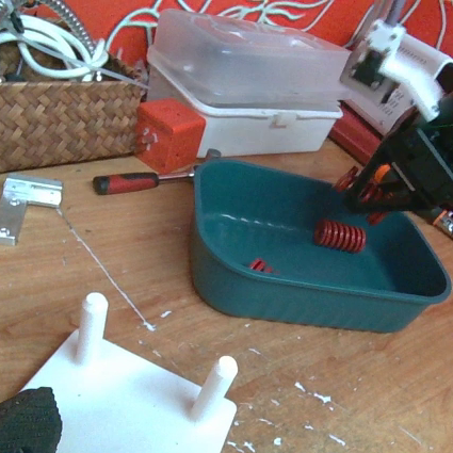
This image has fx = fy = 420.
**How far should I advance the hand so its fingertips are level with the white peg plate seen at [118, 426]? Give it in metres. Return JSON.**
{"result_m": 0.102}

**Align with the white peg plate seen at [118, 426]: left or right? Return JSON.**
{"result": "left"}

